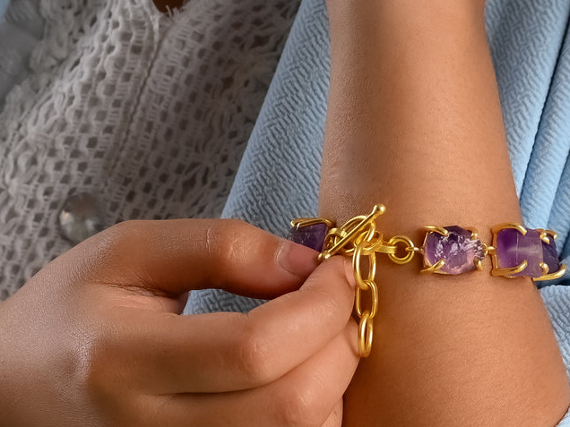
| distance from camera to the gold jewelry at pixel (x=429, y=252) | 38.0 centimeters |
